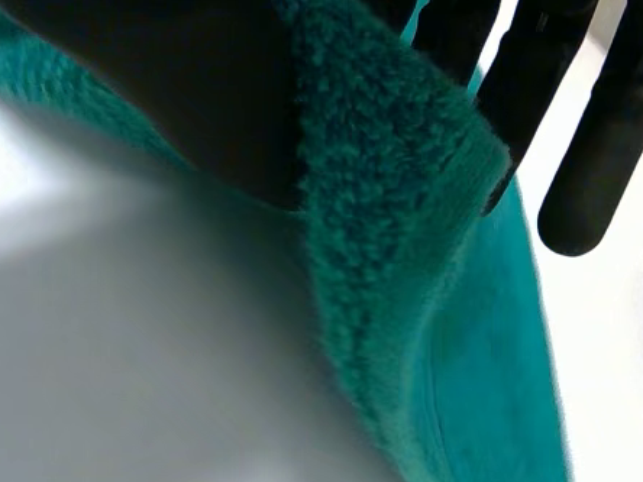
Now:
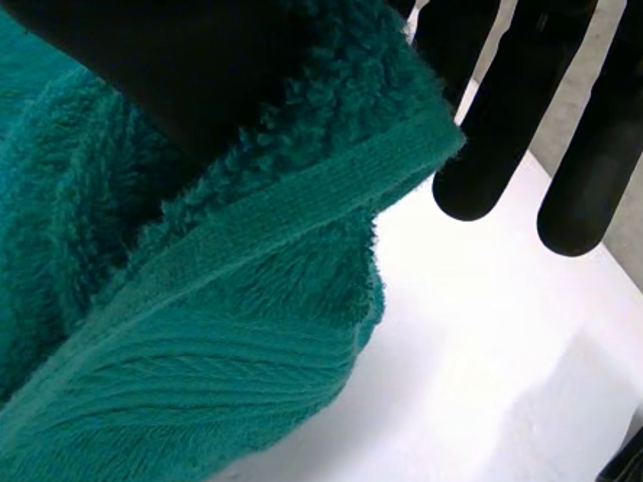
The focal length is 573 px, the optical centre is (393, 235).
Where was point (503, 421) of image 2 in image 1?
[621, 297]
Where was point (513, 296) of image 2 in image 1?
hidden
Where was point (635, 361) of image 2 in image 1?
out of view
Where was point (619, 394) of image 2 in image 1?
out of view
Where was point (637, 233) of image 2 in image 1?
out of view
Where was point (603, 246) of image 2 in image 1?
out of view
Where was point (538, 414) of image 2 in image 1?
out of view
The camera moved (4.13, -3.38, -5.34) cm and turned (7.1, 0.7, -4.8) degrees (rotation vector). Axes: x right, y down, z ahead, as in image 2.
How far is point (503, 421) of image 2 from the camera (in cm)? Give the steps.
Match in image 1: (621, 297)
Lens distortion: small
Without the rotation = (621, 297) rotated by (-7.1, -0.7, 4.8) degrees = (609, 389)
Disparity in x = 609 − 503 = 106 px
Pixels from centre = 609 − 393 = 216 px
Depth = (focal length × move right − pixels from centre × move ahead) / disparity = (573 × 4.13 − 216 × (-5.34)) / 106 = (2366.49 − (-1153.44)) / 106 = 3519.93 / 106 = 33.2 cm
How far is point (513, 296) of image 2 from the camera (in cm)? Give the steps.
Match in image 1: hidden, so can't triangulate
Estimated depth ≈ 43.7 cm
